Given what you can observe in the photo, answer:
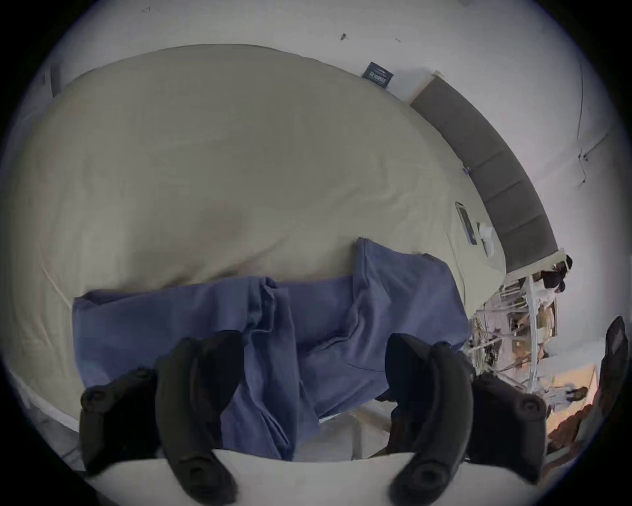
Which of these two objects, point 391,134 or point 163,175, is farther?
point 391,134

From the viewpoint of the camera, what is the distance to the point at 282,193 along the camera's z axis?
0.672 feet

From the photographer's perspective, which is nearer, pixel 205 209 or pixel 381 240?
pixel 205 209

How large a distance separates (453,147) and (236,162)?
3.323 ft

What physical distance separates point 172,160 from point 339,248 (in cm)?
22.6

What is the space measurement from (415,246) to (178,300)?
0.33m

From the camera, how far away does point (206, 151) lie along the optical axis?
178 mm

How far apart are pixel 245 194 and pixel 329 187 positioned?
0.11m

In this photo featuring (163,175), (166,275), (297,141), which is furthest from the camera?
(297,141)

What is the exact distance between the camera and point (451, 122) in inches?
25.34

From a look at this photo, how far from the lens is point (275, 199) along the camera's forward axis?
19.8cm

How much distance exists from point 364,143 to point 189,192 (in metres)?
0.33

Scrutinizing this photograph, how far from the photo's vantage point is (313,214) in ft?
0.70

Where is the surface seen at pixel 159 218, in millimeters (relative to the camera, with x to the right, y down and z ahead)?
(-150, -33, 135)

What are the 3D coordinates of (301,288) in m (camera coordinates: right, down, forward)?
(-0.014, 0.032, 0.175)

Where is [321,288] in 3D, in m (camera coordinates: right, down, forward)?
(0.005, 0.034, 0.182)

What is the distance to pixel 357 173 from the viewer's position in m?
0.28

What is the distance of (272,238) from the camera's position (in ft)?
0.60

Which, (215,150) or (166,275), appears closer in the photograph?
(166,275)

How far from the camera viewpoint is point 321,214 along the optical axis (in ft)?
0.72

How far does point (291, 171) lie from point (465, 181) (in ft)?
2.56

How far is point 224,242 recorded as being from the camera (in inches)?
6.26

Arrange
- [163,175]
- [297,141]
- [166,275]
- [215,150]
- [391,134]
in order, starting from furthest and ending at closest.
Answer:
1. [391,134]
2. [297,141]
3. [215,150]
4. [163,175]
5. [166,275]
